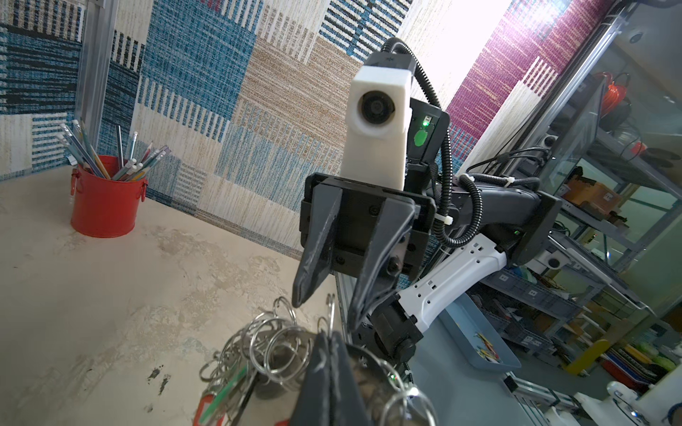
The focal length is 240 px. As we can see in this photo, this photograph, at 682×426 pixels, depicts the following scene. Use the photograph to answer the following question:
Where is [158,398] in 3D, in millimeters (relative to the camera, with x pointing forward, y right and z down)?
(297, -210, 225)

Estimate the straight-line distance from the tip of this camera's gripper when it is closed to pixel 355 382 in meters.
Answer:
0.03

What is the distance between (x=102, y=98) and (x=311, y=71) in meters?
0.50

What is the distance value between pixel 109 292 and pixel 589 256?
2.922 ft

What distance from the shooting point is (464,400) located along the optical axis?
1.773ft

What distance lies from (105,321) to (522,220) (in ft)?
2.10

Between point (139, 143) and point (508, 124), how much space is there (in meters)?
0.97

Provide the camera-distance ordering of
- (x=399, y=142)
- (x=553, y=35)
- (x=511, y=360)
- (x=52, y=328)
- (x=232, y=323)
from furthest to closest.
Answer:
(x=511, y=360) > (x=553, y=35) > (x=232, y=323) > (x=52, y=328) > (x=399, y=142)

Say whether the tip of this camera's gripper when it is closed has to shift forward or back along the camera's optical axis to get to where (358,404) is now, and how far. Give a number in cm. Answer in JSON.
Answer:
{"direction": "back", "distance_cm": 3.4}

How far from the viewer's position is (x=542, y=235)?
0.39m

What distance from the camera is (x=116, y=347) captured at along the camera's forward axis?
31.8 centimetres

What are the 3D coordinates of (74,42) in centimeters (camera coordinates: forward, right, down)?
(49.1, -52.1, -31.5)

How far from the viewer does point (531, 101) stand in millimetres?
623

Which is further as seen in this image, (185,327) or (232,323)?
(232,323)

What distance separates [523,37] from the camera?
22.21 inches

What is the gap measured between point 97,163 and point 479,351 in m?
1.03

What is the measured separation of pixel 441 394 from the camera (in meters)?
0.52

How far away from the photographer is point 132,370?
30.6 centimetres

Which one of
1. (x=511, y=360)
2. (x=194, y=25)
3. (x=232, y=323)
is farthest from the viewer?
(x=511, y=360)

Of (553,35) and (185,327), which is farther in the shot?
(553,35)

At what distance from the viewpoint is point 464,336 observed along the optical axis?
690mm

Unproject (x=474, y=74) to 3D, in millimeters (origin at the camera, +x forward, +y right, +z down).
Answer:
(587, 363, -303)

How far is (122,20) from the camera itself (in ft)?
1.69

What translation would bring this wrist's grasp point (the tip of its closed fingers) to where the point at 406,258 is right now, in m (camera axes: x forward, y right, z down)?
(0.093, 0.063, -0.012)

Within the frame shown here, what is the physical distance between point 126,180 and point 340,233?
17.54 inches

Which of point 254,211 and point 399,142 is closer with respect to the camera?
point 399,142

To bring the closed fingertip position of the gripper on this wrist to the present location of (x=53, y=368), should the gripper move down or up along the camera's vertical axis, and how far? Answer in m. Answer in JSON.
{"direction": "down", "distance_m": 0.125}
